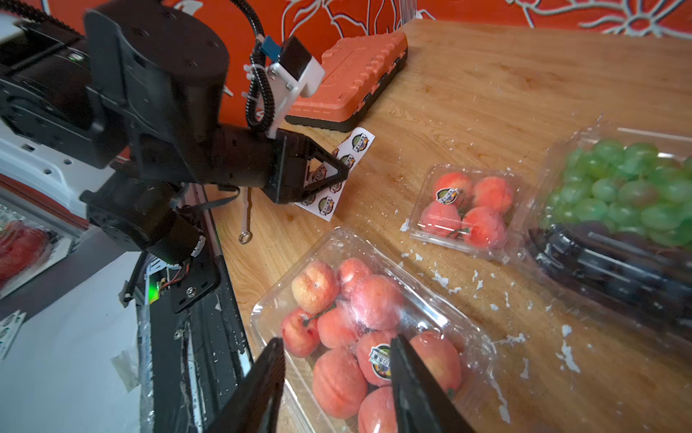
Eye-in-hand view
Measured from the camera, the round sticker at (380, 356) sits behind the spot at (273, 415) by 0.092 m.
The depth at the spot at (593, 228) is 0.186 m.
Between the spot at (332, 167) and the spot at (526, 22), the more distant from the lens is the spot at (526, 22).
The depth of the spot at (575, 197) is 0.203 m.
Relative to the camera, the spot at (172, 419) sits at a depth of 0.256 m.
In camera coordinates, the spot at (287, 349) has a depth of 0.229 m.
